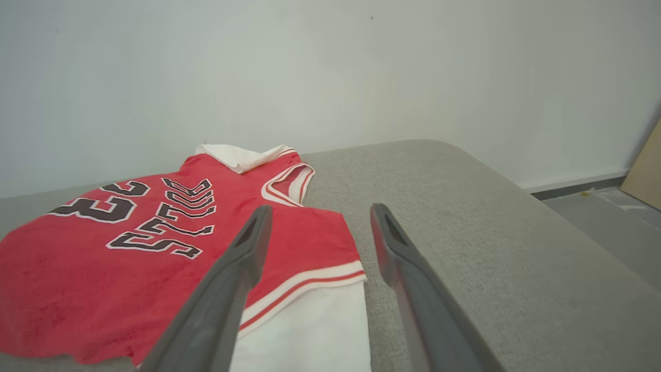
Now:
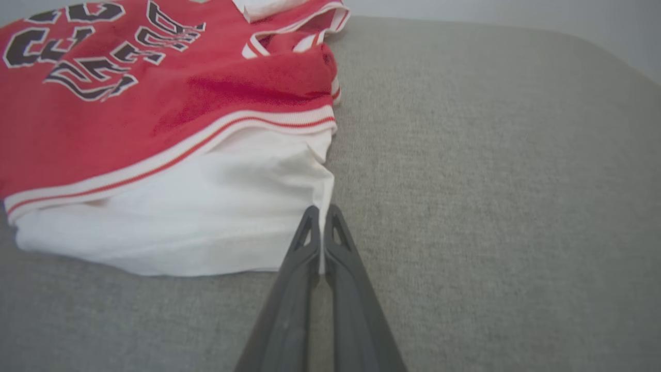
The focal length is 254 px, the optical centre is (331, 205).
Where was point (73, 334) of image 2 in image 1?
out of view
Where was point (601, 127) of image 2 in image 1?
[425, 245]
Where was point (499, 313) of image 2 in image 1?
out of view
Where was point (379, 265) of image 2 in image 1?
out of view
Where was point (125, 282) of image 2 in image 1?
out of view
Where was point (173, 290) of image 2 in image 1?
out of view
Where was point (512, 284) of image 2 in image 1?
out of view
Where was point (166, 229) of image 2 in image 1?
out of view
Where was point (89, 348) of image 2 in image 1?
out of view
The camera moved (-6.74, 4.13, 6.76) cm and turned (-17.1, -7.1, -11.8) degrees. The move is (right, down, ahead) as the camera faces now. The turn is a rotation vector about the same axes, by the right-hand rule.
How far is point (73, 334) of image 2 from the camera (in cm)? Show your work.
In image 1: out of view, so can't triangulate
Depth by eye ≈ 9.9 cm
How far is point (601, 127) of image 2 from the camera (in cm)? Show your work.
In image 1: (425, 245)
Lens distortion: too large to triangulate
Depth by eye ≈ 16.4 cm
